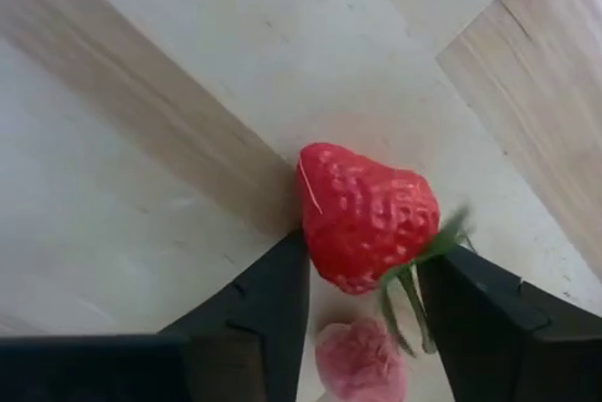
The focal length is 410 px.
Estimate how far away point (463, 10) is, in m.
0.10
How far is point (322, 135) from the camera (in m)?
0.10
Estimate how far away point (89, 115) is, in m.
0.09
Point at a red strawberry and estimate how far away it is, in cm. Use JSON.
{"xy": [371, 209], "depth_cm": 8.7}
